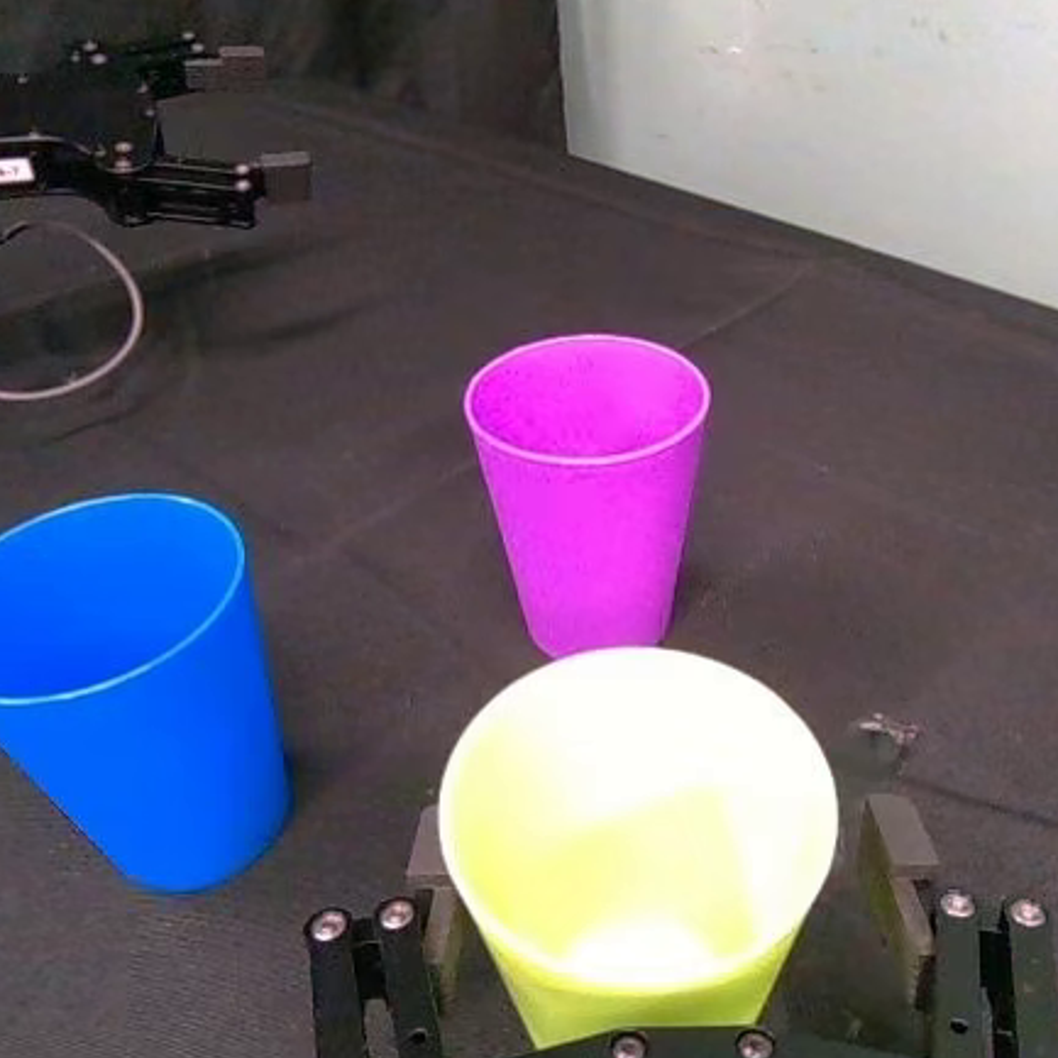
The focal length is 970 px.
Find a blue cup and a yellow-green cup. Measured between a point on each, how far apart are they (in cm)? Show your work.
Blue cup: at (94, 638), depth ≈ 23.1 cm
Yellow-green cup: at (636, 802), depth ≈ 19.1 cm
Difference in the image plane ≈ 13.3 cm
Depth difference = 23.1 − 19.1 = 4.0 cm
Straight-line distance = √(difference in the image plane² + depth difference²) = √(13.3² + 4.0²) = 13.9 cm
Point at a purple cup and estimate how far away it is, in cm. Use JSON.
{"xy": [587, 423], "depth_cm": 29.0}
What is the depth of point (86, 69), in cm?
37.8
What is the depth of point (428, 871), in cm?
16.0
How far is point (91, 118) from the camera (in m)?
0.363
